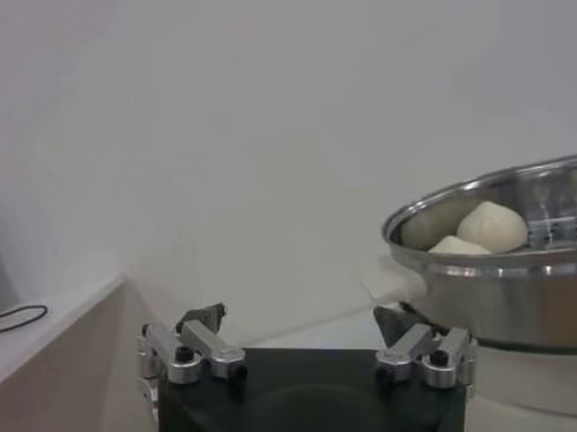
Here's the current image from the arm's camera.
Could you check which is nearer to the camera, the steamer seen at (543, 294) or point (129, 19)? Pretty sure it's the steamer seen at (543, 294).
Estimate depth: point (122, 107). (Unit: inches) The camera is 26.9 inches from point (122, 107).
ok so point (516, 321) and point (521, 234), which one is further away from the camera in this shot Point (521, 234) is further away.
How far does the camera sit from point (260, 196), in inches? About 27.6 inches.
